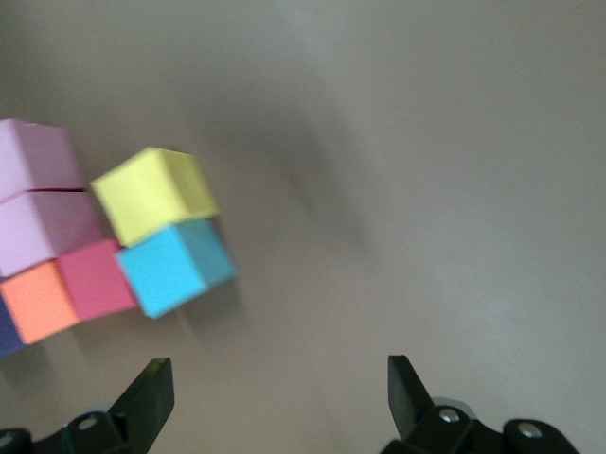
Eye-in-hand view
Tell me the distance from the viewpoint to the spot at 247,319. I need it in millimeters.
~349 mm.
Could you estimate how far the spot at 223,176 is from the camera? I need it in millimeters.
~341 mm.
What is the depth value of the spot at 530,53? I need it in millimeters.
~284 mm.
